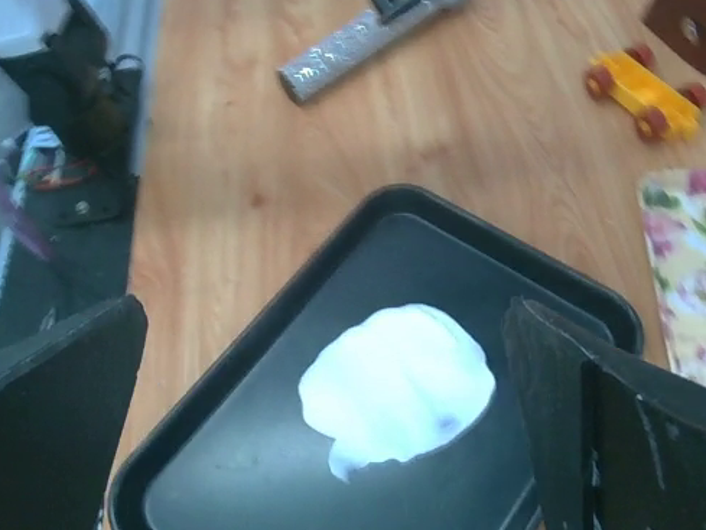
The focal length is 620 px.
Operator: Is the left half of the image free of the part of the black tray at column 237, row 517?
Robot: no
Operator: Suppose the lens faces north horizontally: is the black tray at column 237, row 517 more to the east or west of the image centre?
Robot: west
